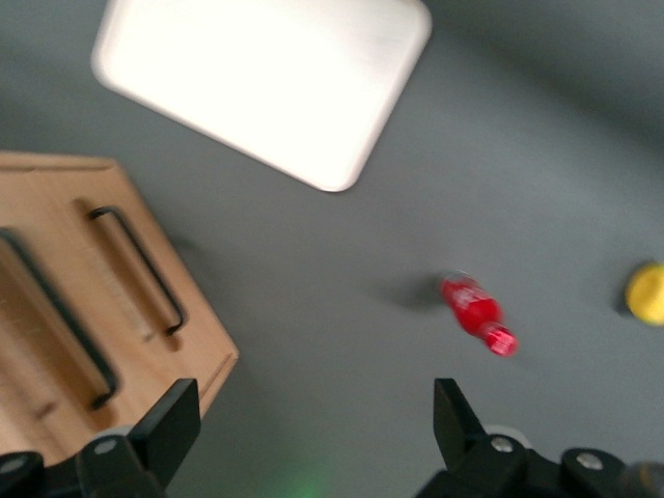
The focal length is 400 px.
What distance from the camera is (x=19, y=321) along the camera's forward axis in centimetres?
31.3

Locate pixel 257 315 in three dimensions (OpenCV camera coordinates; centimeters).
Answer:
(-12.1, 10.2, 61.4)

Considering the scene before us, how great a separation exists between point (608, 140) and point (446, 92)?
23.1 centimetres

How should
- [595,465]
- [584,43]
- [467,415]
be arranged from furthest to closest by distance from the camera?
[584,43] > [467,415] > [595,465]

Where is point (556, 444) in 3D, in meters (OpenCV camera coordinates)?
(0.356, 0.316, 0.641)

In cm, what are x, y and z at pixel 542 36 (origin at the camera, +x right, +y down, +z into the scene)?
(26.7, -27.7, 51.5)

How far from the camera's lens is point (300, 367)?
2.065 feet

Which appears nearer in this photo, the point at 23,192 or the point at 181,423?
the point at 181,423

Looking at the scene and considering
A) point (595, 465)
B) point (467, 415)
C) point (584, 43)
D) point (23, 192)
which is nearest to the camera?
point (595, 465)

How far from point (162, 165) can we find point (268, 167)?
0.15m

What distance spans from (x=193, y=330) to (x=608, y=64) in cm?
65.2

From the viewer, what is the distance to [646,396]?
618 mm

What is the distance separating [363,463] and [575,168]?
56.0cm

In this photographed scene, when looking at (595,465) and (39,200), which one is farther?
(39,200)

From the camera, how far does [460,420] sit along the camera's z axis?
10.8 centimetres

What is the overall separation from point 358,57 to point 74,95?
39.7 cm

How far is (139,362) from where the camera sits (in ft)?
1.36

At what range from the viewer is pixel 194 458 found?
67.3 cm

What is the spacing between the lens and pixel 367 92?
0.54 m

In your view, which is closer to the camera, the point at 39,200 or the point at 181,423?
the point at 181,423

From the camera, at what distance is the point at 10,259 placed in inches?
13.14

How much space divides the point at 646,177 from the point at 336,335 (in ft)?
1.62

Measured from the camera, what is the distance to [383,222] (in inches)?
22.63
